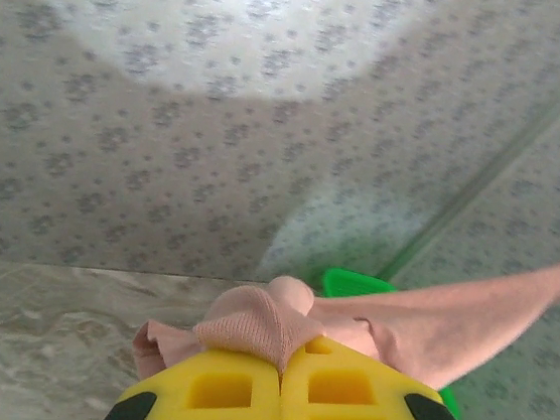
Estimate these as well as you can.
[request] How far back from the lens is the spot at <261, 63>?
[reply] 56.0 centimeters
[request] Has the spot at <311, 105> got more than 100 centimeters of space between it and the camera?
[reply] No
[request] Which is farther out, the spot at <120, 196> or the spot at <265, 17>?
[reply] The spot at <120, 196>
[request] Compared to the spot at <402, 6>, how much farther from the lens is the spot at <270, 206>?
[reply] 21.2 centimeters
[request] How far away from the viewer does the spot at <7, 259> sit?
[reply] 66.0 centimeters
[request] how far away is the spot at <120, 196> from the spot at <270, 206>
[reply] 27.9 centimeters
